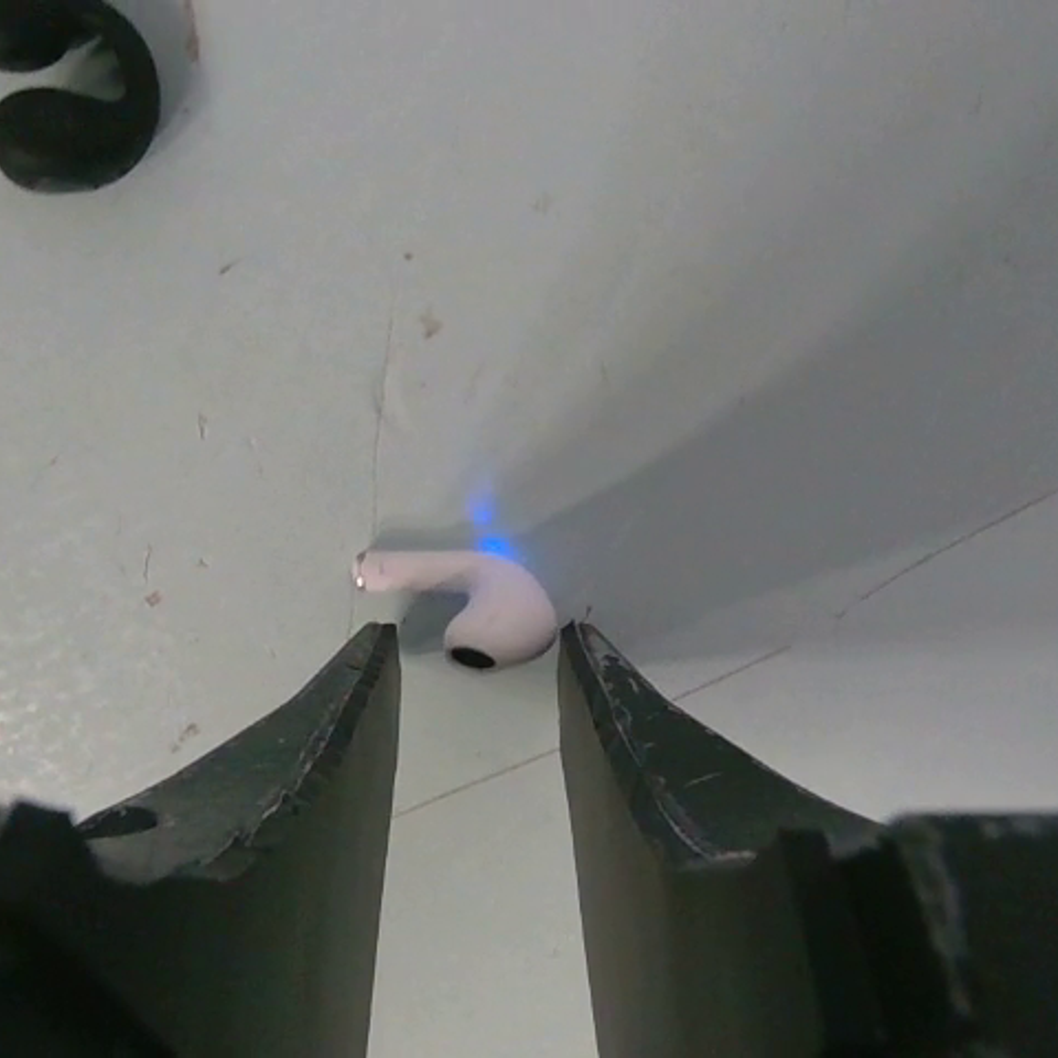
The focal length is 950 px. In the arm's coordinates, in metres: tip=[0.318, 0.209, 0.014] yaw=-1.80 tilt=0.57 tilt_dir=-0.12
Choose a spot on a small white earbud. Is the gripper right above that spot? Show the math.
Small white earbud: pixel (503, 629)
Where the gripper would land: (478, 642)
Offset right in the picture ~ 0.004 m
Offset up in the picture ~ 0.002 m
Picture right, in the arm's axes = (cos(yaw), sin(yaw)) = (cos(-1.80), sin(-1.80)) = (-0.227, -0.974)
Picture up, in the arm's axes = (-sin(yaw), cos(yaw)) = (0.974, -0.227)
Move = offset right * picture right + offset up * picture up = 0.004 * (-0.227, -0.974) + 0.002 * (0.974, -0.227) = (0.001, -0.004) m
Goal = tip + move = (0.318, 0.209) + (0.001, -0.004) = (0.319, 0.205) m
Distance to move = sqrt(0.001**2 + (-0.004)**2) = 0.004 m
Lined up (within 0.02 m)? 0.004 < 0.02, so yes
